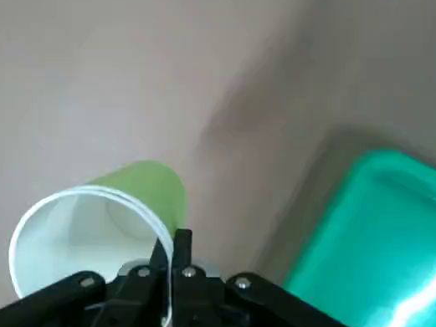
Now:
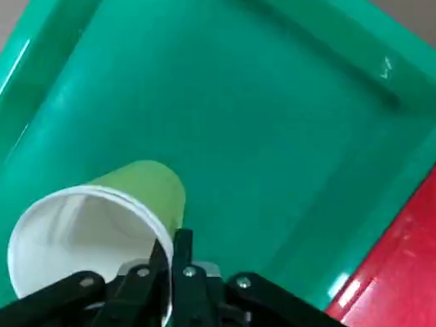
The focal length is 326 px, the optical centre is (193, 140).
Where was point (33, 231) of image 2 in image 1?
moved
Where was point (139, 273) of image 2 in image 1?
on the gripper
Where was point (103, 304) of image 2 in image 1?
on the gripper
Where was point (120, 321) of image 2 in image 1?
on the gripper
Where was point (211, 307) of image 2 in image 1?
on the gripper
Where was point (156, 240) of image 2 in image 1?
on the gripper
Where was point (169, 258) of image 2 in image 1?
on the gripper
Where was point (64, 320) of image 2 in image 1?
on the gripper
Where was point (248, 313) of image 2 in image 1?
on the gripper
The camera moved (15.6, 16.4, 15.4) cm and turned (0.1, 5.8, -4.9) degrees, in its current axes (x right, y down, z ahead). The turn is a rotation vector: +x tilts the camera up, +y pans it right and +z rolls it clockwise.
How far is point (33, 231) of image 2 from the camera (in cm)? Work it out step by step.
In image 1: it moved, so can't triangulate
Depth ≈ 14.0 cm
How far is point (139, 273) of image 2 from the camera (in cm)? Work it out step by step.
In image 1: it moves with the camera, so can't triangulate
Depth ≈ 10.8 cm
